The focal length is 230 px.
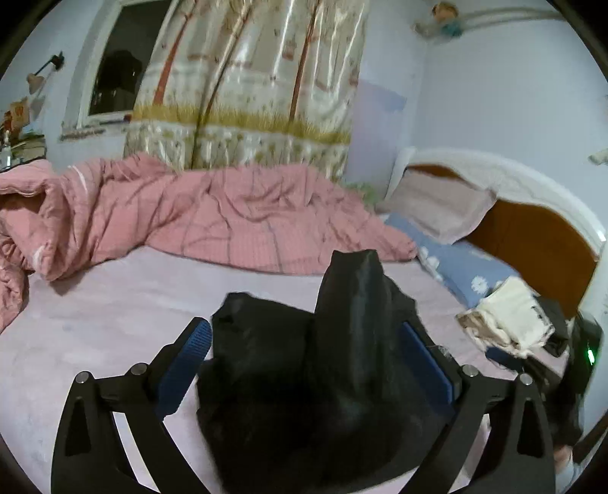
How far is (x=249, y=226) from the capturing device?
0.59 metres

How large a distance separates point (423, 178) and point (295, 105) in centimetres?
80.3

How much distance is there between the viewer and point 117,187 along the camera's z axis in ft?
1.52

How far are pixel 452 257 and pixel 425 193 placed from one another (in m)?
0.48

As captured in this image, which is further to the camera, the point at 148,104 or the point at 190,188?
the point at 148,104

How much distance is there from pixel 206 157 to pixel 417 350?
3.864 ft

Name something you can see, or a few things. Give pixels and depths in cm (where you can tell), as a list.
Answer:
- wooden headboard (539, 243)
- crumpled pink quilt (198, 216): 53.8 cm
- jacket (312, 380)

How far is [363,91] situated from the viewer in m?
1.13

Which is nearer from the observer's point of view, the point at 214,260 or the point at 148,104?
the point at 214,260

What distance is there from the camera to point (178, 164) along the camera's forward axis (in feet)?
3.05

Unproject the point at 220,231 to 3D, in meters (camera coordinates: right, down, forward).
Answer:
(-0.199, -0.054, 0.542)

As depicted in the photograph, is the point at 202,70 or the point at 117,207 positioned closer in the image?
the point at 117,207

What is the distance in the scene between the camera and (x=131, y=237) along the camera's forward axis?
0.45 metres

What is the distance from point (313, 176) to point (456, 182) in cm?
74.0

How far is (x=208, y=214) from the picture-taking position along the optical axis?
55.6 cm

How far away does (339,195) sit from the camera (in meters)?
0.89

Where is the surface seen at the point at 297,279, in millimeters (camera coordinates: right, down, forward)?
(-11, 58, 539)

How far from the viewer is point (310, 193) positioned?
0.78m
